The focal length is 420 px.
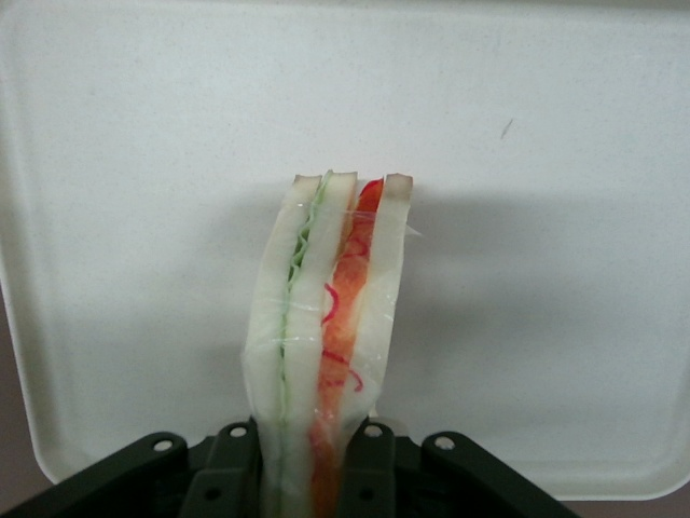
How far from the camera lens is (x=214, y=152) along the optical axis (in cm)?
19.9

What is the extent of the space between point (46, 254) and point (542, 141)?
0.826ft

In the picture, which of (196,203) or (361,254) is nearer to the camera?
(361,254)

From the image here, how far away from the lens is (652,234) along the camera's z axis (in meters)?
0.22

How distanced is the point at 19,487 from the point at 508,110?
340mm

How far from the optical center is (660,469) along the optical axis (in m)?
0.26

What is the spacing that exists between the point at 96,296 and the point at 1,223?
55 millimetres

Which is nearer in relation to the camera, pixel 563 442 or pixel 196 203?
pixel 196 203

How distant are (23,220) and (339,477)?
20.0cm

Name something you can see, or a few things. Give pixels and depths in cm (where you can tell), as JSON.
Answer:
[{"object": "tray floor", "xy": [561, 270]}, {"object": "sandwich", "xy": [329, 324], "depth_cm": 12.0}]

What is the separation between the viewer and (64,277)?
0.21 meters

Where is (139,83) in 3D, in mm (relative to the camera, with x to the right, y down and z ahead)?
(-95, -83, 190)

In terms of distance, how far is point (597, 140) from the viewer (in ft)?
0.67

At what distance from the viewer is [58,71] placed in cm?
18.8

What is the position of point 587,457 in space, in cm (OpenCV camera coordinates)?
(14.5, 11.6, 25.1)

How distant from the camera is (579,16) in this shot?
189 millimetres

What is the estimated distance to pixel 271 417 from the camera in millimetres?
113

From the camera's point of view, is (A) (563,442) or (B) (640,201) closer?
(B) (640,201)
